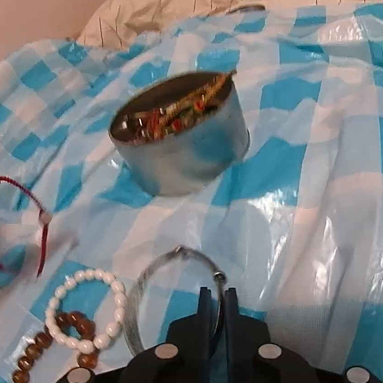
[request] Could you work out the distance between the surface at (134, 123) and the round metal tin at (183, 137) in inches? Round it.
[reply] 3 inches
[request] the blue-and-white checked plastic sheet at (377, 206) further from lens than the round metal tin at (183, 137)
Reply YES or NO.
[reply] NO
[request] Distance from the surface at (126, 180) to the blue-and-white checked plastic sheet at (377, 206) in inches? Round it.
[reply] 8 inches
